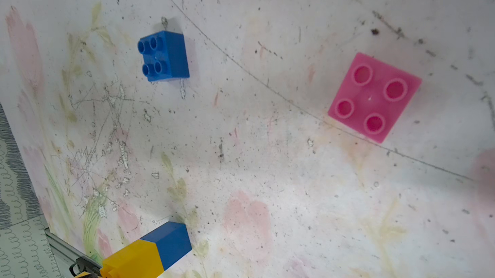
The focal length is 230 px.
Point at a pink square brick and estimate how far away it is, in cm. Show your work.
Location: (377, 90)
Endpoints: (342, 82), (402, 112)
Span in pixels = √((402 - 342)² + (112 - 82)²) = 67 px
Real span ≈ 3.2 cm
Distance from the camera = focal length × real span / span in pixels = 230 × 3.2 / 67 = 11.0 cm
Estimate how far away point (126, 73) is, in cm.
24.0
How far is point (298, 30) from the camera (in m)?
0.140
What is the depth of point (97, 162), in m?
0.335
